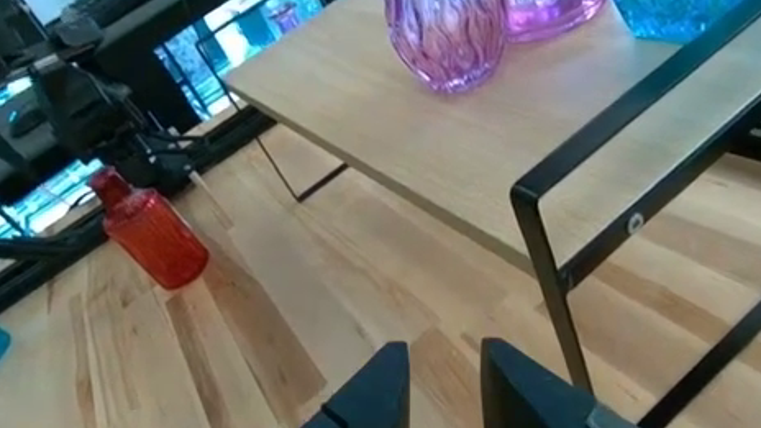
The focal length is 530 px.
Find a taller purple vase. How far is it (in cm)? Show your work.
Location: (443, 9)
Edges: (391, 34), (504, 34)
Size in pixels = 504 − 391 = 113 px
Physical size ≈ 5.5 cm
Depth = focal length × physical size ÷ size in pixels = 530 × 5.5 ÷ 113 = 25.8 cm
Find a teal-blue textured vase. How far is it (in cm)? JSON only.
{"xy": [669, 5], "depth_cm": 21.9}
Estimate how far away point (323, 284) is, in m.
0.452
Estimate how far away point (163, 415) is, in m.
0.417
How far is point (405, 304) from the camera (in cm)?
39.8
